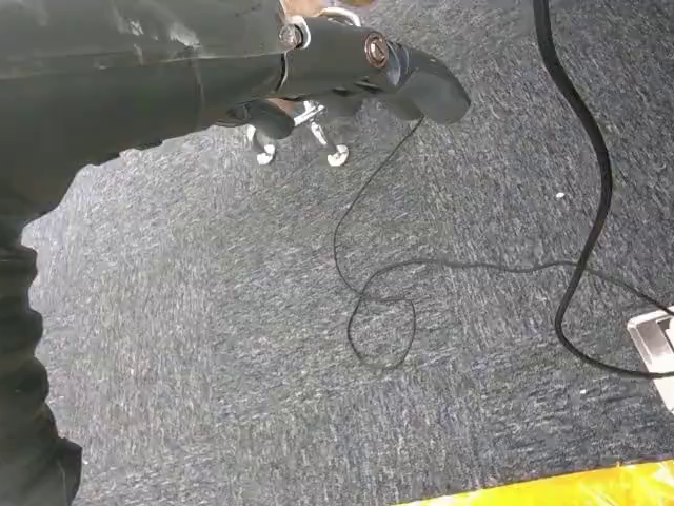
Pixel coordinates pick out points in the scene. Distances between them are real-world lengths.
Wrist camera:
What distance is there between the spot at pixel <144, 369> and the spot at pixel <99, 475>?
Going straight from the spot at pixel <144, 369> to the spot at pixel <99, 475> covers 0.233 m.

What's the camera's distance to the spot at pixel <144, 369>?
The camera sees the spot at pixel <144, 369> at a depth of 0.978 m.

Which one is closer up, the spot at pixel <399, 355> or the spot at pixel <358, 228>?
Weighing the spot at pixel <399, 355> against the spot at pixel <358, 228> for camera distance, the nearer is the spot at pixel <399, 355>.

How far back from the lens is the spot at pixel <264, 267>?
The distance from the camera to the spot at pixel <264, 267> comes out to 0.888 m.

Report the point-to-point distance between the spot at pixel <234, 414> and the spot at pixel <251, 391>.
Taking depth into account, the spot at pixel <234, 414> and the spot at pixel <251, 391> are 0.053 m apart.

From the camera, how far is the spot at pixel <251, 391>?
From where the picture was taken, the spot at pixel <251, 391> is about 0.801 m away.

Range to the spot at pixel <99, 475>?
The scene depth at the spot at pixel <99, 475> is 0.948 m.

